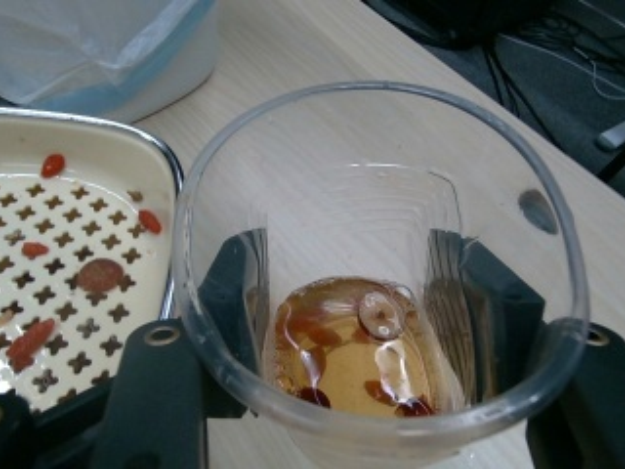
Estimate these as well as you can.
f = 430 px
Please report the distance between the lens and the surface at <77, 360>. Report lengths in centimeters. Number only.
14.7
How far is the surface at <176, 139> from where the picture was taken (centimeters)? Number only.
35.2
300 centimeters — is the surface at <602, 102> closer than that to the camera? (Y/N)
Y
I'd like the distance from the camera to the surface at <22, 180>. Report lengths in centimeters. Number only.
18.5
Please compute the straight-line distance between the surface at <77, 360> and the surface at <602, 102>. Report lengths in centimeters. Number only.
200.4
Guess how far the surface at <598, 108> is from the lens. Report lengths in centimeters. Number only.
161.6
